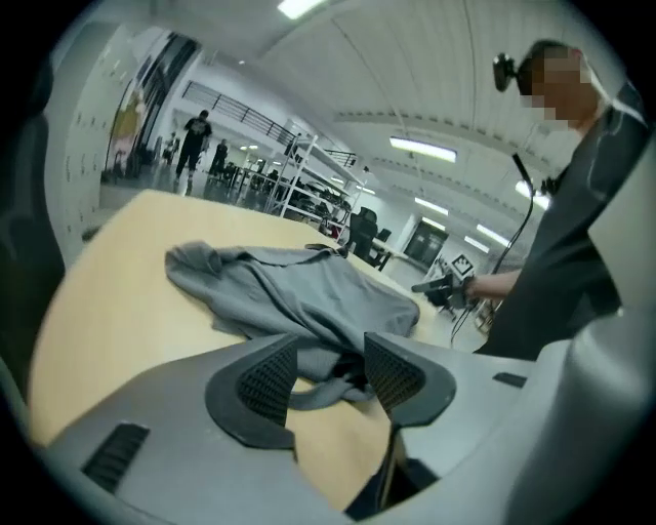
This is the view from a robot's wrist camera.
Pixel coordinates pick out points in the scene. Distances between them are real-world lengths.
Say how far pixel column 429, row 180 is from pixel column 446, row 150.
~1.85 meters.
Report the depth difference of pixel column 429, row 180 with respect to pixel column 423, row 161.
~0.44 meters.
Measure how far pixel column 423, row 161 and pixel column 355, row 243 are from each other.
~2.74 meters.
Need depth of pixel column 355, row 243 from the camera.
~2.12 meters.
